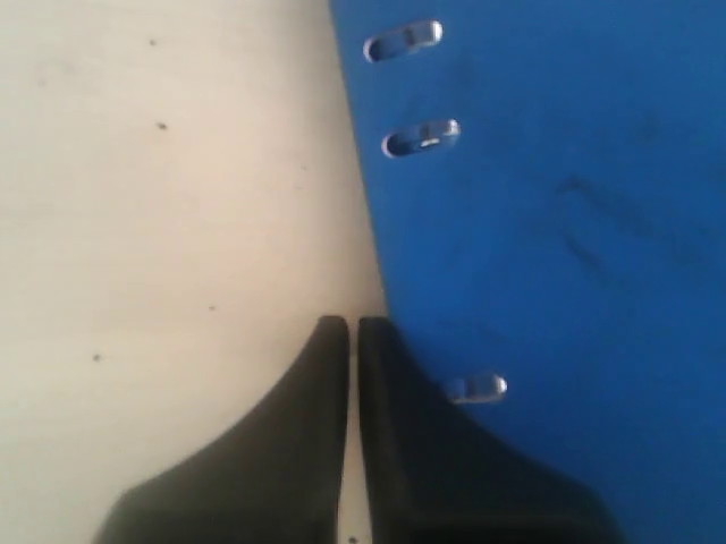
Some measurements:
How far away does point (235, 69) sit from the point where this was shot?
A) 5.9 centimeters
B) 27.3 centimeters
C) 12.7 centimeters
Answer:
C) 12.7 centimeters
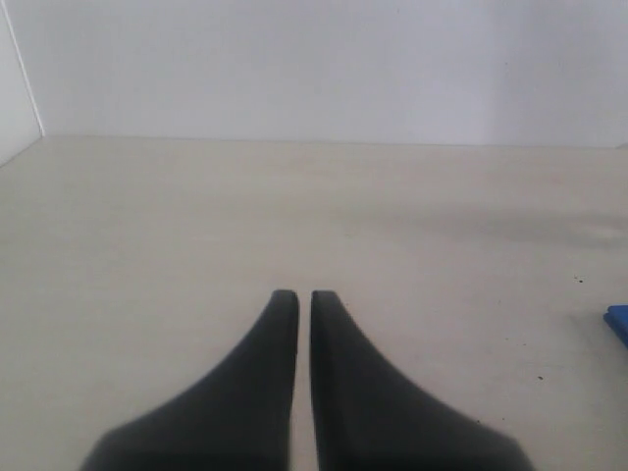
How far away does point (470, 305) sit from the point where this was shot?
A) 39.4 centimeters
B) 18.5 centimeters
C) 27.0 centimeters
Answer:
A) 39.4 centimeters
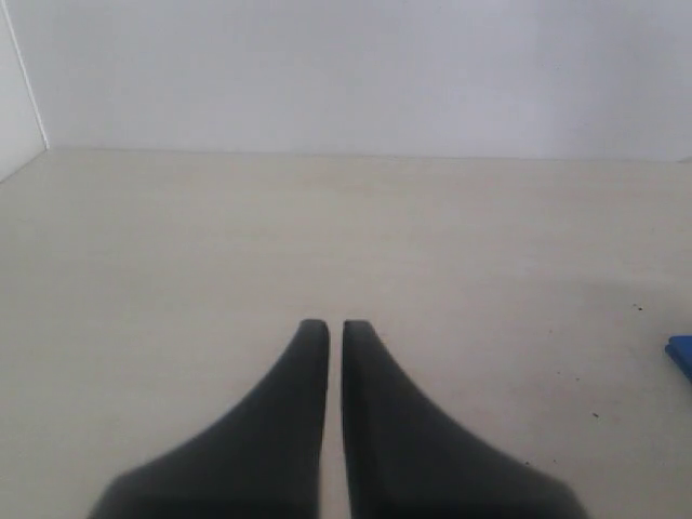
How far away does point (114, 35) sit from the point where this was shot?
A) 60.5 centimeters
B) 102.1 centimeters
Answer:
A) 60.5 centimeters
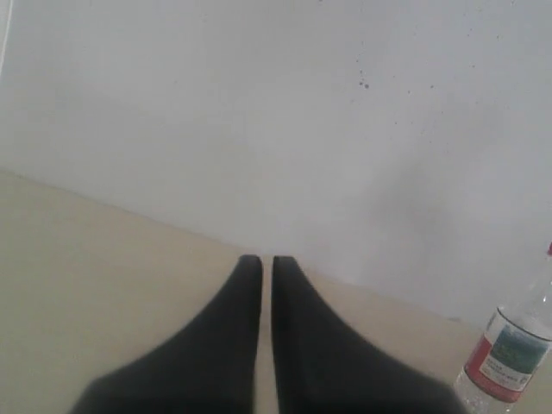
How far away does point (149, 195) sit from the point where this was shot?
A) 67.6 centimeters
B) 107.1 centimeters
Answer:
A) 67.6 centimeters
